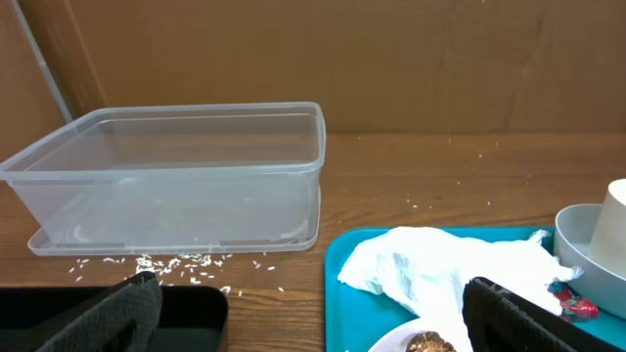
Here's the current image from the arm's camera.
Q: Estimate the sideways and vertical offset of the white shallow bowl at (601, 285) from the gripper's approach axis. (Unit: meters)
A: right: 0.229 m, down: 0.116 m
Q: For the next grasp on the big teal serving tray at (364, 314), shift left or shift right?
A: right
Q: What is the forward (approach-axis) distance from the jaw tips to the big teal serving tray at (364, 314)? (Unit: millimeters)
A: 119 mm
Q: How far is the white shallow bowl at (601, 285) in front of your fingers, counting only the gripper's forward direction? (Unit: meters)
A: 0.118 m
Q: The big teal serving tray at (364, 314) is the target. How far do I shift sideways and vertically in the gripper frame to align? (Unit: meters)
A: right: 0.043 m, down: 0.151 m
